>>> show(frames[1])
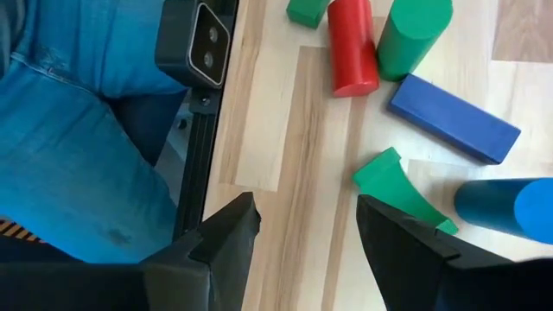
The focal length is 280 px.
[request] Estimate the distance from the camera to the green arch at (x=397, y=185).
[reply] 18 centimeters.
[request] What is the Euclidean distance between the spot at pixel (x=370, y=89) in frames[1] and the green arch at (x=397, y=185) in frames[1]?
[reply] 6 centimeters.
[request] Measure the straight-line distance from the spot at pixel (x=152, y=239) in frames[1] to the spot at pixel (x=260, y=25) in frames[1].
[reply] 45 centimeters.
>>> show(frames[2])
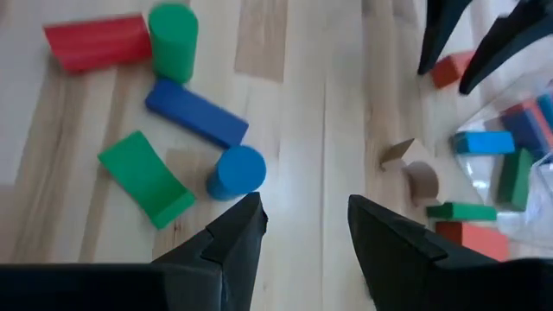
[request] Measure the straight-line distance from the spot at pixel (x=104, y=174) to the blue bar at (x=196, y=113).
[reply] 8 centimeters.
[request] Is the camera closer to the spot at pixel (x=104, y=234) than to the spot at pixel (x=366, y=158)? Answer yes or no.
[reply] Yes.
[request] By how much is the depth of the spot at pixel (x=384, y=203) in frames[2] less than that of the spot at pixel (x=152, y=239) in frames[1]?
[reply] 25 centimeters.
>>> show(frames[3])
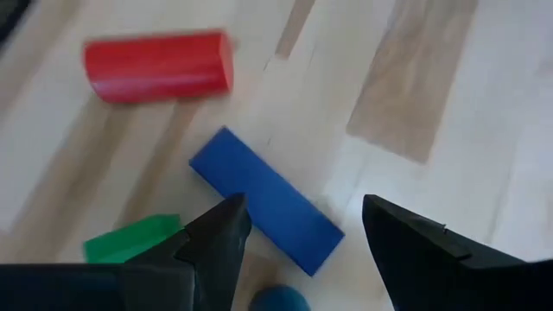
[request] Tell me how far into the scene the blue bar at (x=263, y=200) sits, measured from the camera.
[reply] 12 centimeters.
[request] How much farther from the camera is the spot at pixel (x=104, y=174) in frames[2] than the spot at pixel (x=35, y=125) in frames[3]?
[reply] 5 centimeters.
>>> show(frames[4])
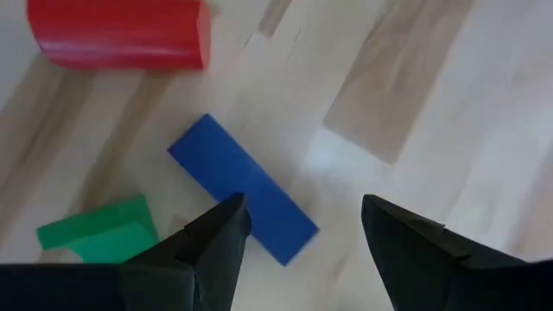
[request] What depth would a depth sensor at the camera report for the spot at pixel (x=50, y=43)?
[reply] 10 centimeters.
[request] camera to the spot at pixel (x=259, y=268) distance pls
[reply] 14 centimeters.
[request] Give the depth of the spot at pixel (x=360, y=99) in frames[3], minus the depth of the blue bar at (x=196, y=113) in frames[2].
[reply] -6 centimeters.
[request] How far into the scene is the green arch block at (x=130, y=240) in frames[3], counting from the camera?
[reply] 11 centimeters.
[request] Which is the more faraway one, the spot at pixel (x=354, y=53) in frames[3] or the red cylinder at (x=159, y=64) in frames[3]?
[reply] The spot at pixel (x=354, y=53) in frames[3].
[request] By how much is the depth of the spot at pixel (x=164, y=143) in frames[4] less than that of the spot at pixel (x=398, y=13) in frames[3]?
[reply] 3 centimeters.
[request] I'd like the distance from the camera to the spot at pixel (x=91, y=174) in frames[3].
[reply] 14 centimeters.
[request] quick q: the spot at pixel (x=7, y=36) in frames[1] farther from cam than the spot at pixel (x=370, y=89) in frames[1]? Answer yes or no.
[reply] Yes.
